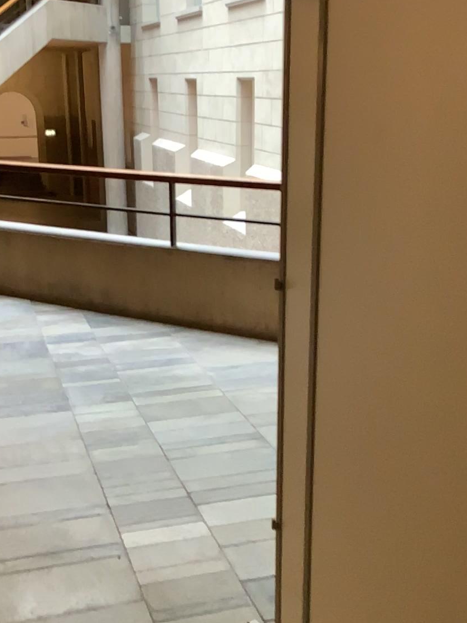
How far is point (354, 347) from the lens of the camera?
1.52 metres

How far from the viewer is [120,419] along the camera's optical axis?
404 cm

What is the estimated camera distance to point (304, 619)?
6.17 ft

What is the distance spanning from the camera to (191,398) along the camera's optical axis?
14.1 feet

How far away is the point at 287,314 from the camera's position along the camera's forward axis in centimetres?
195

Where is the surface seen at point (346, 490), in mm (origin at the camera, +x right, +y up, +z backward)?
(207, -327, -1606)

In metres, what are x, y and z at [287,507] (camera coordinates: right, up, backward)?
(0.12, -0.45, -2.00)

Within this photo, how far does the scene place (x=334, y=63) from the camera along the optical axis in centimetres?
155

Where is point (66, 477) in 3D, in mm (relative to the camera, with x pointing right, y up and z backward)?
(-654, -652, -3437)

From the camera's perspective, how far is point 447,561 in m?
1.25

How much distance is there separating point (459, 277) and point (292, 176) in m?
0.75

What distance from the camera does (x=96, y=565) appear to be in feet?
9.16

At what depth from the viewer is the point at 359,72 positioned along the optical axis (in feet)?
4.70

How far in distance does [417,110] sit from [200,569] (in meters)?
1.90
